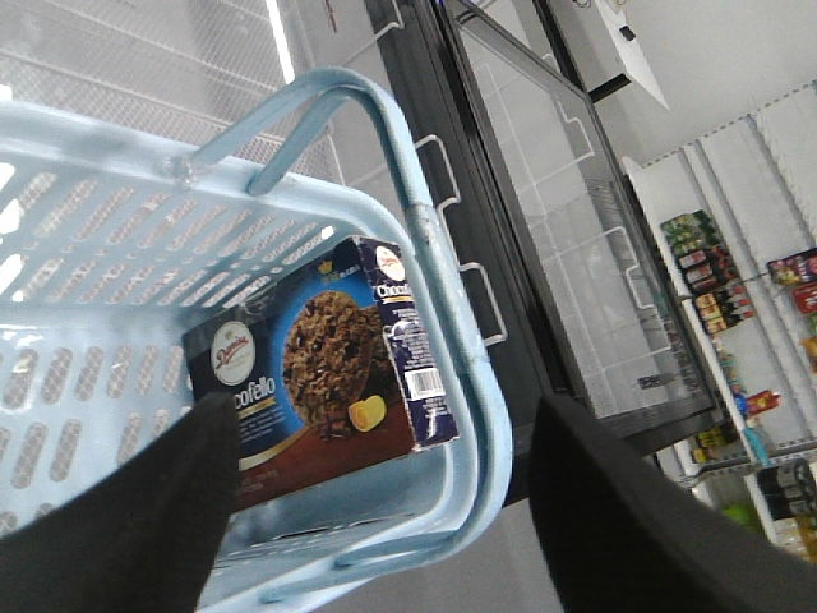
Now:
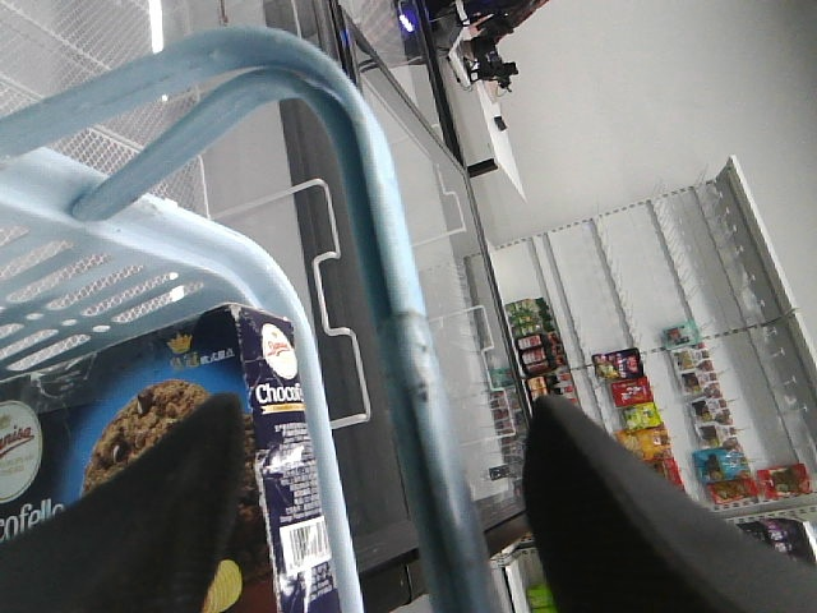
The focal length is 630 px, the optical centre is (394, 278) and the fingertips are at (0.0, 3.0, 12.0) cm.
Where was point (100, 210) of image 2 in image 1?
[263, 187]
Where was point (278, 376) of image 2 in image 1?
[391, 279]
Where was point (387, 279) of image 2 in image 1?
[406, 189]
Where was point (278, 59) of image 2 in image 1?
[340, 81]
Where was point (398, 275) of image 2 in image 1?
[411, 185]
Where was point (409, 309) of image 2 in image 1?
[417, 202]
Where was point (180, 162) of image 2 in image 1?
[305, 146]
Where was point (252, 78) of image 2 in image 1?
[330, 93]
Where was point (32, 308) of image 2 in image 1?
[233, 259]
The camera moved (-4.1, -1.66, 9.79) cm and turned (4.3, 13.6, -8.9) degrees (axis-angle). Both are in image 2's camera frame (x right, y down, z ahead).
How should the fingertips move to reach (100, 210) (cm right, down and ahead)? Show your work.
In image 1: (263, 187)
Lens distortion: small
Without the rotation = (263, 187) rotated by (-4.3, -13.6, 8.9) degrees = (112, 197)
Parallax in y = 197 - 210 = -13 px
Pixels from centre = 197 - 278 = -81 px
Depth = (focal length · move down - pixels from centre · move ahead) / parallax = (630 · (-1.66) - (-81) · 9.79) / (-13) = (-1045.8 - (-792.99)) / (-13) = -252.81 / (-13) = 19.4 cm
Right of the camera = (x - centre x) · depth / focal length = (100 - 394) · 19.4 / 630 = -9.1 cm
Down from the camera = (y - centre y) · depth / focal length = (210 - 278) · 19.4 / 630 = -2.1 cm
From the fingertips = (right, down, depth) - fingertips = (-9.1, -2.1, 19.4) - (0.0, 3.0, 12.0) = (-9.1, -5.1, 7.4) cm
Would the fingertips close on that exact spot? no
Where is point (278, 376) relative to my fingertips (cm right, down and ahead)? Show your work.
In image 1: (391, 279)
Lens distortion: small
Without the rotation = (391, 279) rotated by (-4.3, -13.6, 8.9) degrees = (235, 315)
Parallax in y = 315 - 376 = -61 px
Pixels from centre = 315 - 278 = 37 px
Depth = (focal length · move down - pixels from centre · move ahead) / parallax = (630 · (-1.66) - 37 · 9.79) / (-61) = (-1045.8 - 362.23) / (-61) = -1408.03 / (-61) = 23.1 cm
Right of the camera = (x - centre x) · depth / focal length = (278 - 394) · 23.1 / 630 = -4.3 cm
Down from the camera = (y - centre y) · depth / focal length = (376 - 278) · 23.1 / 630 = 3.6 cm
From the fingertips = (right, down, depth) - fingertips = (-4.3, 3.6, 23.1) - (0.0, 3.0, 12.0) = (-4.3, 0.6, 11.1) cm
Would the fingertips close on that exact spot? no
